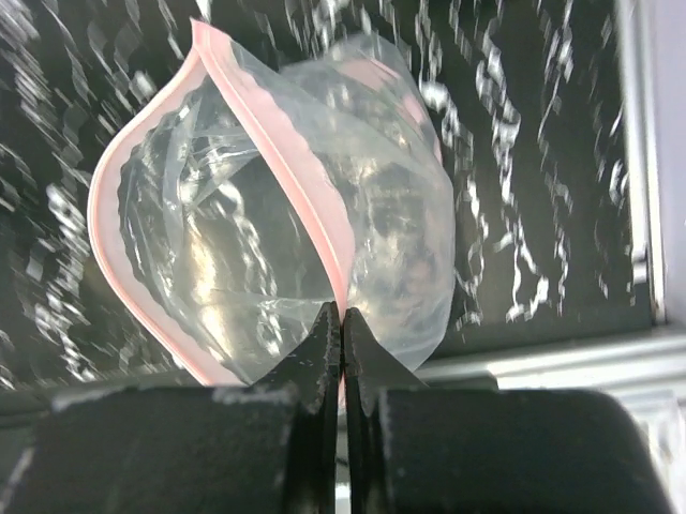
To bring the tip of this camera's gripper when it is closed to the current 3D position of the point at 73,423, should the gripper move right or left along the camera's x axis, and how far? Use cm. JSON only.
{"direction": "left", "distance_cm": 2.0}

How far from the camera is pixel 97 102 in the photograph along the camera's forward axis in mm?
410

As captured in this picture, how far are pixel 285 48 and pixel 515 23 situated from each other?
219mm

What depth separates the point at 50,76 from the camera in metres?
0.408

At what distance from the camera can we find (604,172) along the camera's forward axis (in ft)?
1.345

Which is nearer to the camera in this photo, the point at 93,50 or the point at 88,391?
the point at 93,50

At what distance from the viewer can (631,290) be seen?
0.428 meters

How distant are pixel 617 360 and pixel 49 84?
64.3 centimetres

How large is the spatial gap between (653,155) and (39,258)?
2.064 ft

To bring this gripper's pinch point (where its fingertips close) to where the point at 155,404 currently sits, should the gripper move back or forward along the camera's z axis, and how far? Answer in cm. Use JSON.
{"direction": "back", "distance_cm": 11.6}

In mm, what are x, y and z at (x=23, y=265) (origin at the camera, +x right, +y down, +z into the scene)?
(-340, 4, 435)

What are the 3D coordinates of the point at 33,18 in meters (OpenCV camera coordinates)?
(-0.302, -0.234, 0.401)

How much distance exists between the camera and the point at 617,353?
1.432 feet

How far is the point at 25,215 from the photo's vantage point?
42.8 cm

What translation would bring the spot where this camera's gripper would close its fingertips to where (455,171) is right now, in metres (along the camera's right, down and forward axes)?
(0.108, -0.108, 0.264)

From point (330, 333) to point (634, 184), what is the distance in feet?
1.389

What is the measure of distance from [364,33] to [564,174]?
0.777 feet

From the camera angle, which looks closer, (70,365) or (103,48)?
(103,48)

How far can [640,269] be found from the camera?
42.5 cm

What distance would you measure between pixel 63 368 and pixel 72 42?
336mm

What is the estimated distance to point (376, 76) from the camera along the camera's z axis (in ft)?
1.297

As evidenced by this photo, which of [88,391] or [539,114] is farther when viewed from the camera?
[88,391]

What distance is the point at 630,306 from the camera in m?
0.433

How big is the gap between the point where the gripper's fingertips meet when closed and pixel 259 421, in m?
0.117

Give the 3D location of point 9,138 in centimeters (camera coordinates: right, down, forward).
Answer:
(-34.0, -12.4, 41.7)
